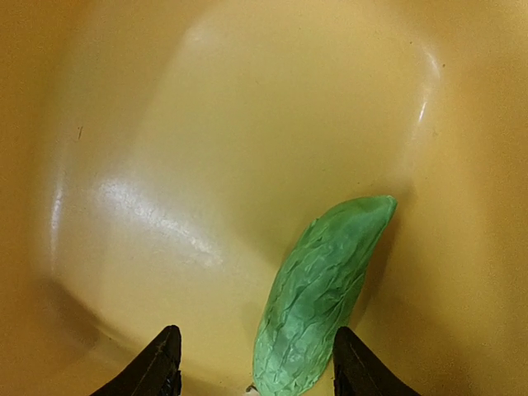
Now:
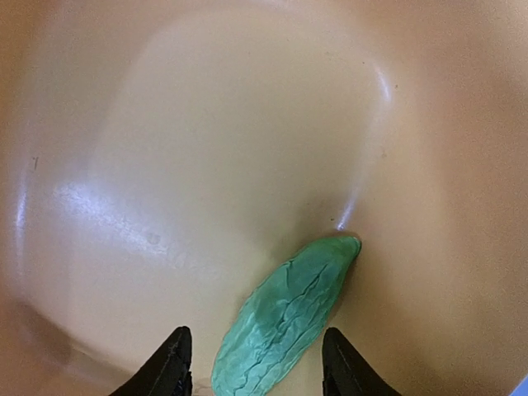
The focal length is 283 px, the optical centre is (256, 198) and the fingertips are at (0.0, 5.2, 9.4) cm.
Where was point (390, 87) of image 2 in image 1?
[438, 66]
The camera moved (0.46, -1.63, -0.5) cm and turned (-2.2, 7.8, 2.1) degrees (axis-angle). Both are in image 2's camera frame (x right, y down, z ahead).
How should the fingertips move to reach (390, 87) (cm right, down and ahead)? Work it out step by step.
Same point in image 1: (438, 66)
Lens distortion: too large to triangulate
Estimated depth ~ 11.8 cm
Right of the camera ~ 6.4 cm
Down from the camera ~ -5.3 cm
From the fingertips = (right, down, depth) - fingertips = (6.4, -5.3, 11.8) - (0.0, 5.2, 9.4) = (6.4, -10.5, 2.4) cm
Between the fingers? no
